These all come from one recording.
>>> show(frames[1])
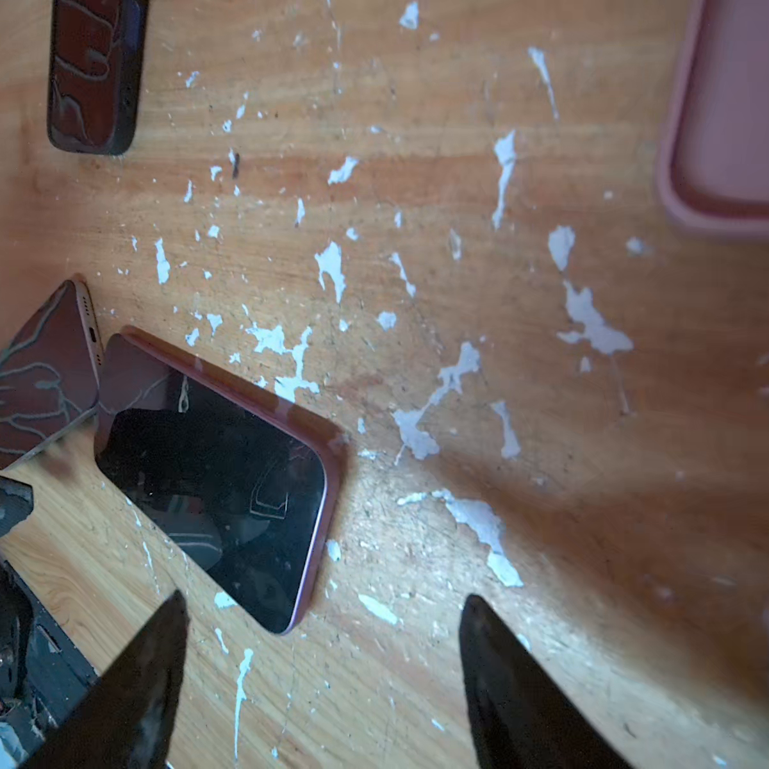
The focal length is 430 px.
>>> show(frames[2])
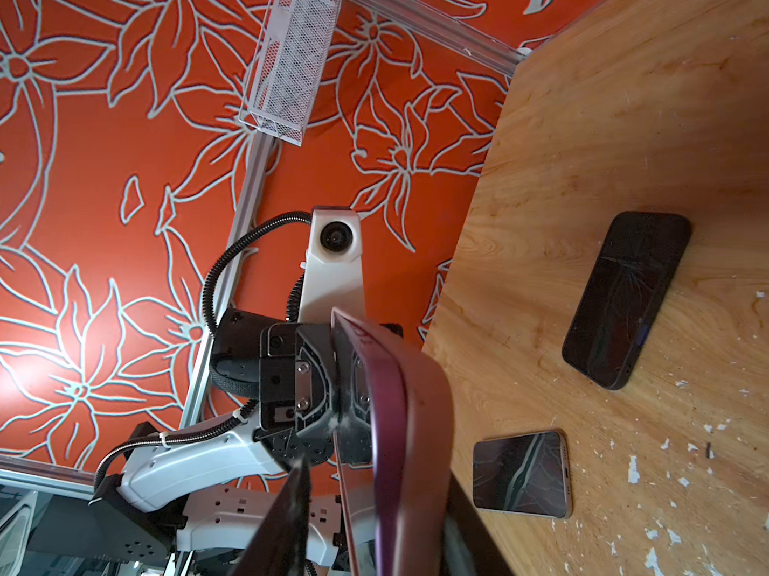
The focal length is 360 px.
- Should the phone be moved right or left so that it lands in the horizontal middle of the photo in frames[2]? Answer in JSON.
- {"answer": "left"}
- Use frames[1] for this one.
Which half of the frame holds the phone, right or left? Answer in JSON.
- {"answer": "left"}
